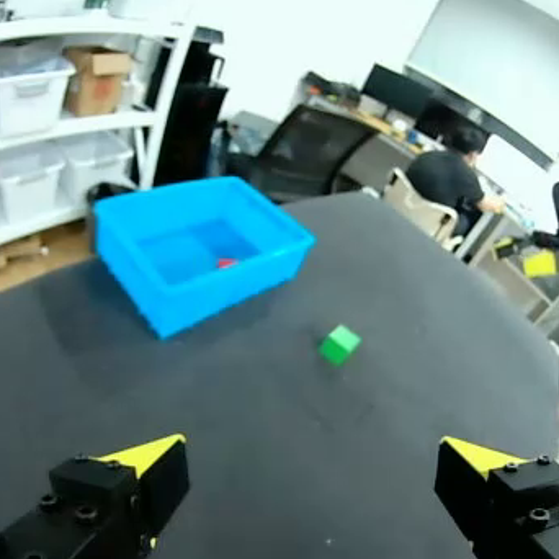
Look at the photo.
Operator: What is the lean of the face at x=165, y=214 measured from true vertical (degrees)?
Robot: 5
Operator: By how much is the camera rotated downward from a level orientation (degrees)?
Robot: 36
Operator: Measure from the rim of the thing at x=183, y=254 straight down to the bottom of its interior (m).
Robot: 0.07
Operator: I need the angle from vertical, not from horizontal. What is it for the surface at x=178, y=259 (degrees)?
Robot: 88
